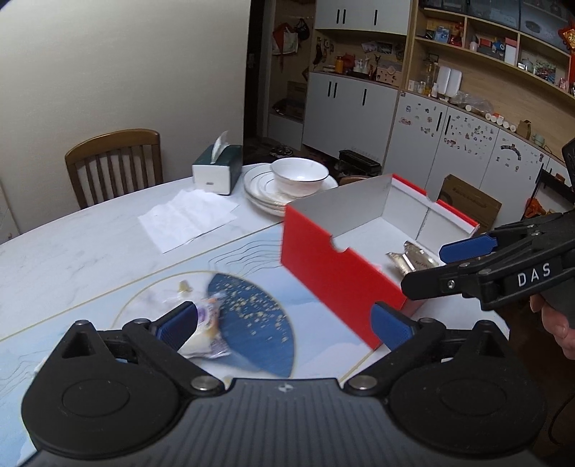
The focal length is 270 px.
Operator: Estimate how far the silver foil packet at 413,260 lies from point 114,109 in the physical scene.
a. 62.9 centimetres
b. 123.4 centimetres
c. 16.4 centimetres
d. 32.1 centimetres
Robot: b. 123.4 centimetres
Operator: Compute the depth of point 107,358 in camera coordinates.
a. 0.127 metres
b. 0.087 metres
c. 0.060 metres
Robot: c. 0.060 metres
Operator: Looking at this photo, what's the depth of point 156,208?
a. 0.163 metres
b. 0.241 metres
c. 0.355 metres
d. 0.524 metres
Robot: d. 0.524 metres
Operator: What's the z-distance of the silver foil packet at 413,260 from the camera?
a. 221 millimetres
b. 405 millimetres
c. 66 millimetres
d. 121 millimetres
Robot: b. 405 millimetres
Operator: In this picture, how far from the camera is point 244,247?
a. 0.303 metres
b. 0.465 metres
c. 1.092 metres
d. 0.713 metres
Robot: b. 0.465 metres
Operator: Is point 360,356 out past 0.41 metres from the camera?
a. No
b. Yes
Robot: a. No
